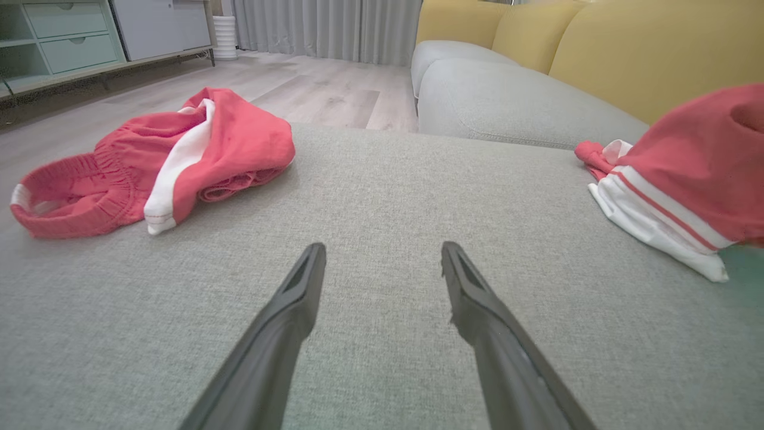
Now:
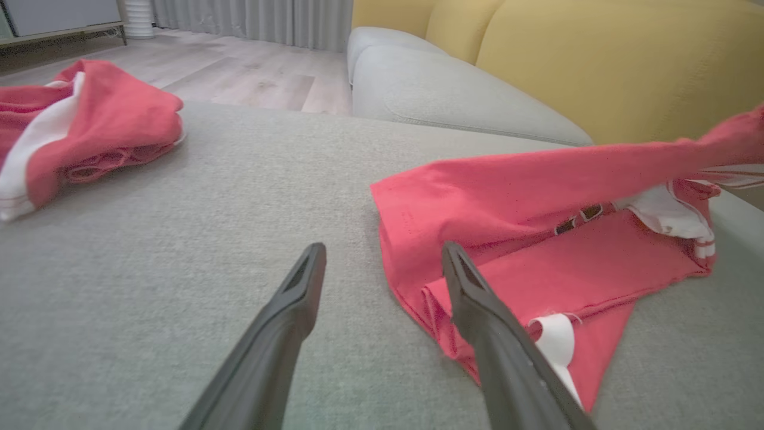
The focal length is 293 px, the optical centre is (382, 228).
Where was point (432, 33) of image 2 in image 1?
[500, 43]
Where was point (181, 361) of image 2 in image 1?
[318, 385]
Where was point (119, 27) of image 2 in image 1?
[209, 50]
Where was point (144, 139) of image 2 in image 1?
[267, 163]
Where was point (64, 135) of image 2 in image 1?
[200, 158]
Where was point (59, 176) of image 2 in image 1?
[197, 196]
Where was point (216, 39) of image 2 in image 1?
[290, 59]
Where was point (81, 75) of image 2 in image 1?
[210, 103]
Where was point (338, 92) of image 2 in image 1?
[402, 105]
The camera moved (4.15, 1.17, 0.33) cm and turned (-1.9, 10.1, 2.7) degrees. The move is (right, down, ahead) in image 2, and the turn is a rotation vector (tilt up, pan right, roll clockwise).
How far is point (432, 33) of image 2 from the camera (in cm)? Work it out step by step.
In image 1: (500, 43)
Lens distortion: small
With the camera's turn undone = (500, 43) rotated by (1.9, -10.1, -2.7) degrees = (437, 35)
Parallax in x = 437 - 432 = 5 px, too small to triangulate
Depth ~ 220.4 cm
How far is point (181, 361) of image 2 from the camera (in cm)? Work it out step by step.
In image 1: (318, 385)
Lens distortion: small
With the camera's turn undone = (318, 385) rotated by (1.9, -10.1, -2.7) degrees = (271, 385)
Parallax in x = 271 - 181 = 90 px
Pixels from centre = 271 - 382 = -111 px
Depth = (focal length * move right - pixels from centre * move ahead) / parallax = (293 * 4.15 - (-111) * 0.33) / 90 = (1215.95 - (-36.63)) / 90 = 1252.58 / 90 = 13.9 cm
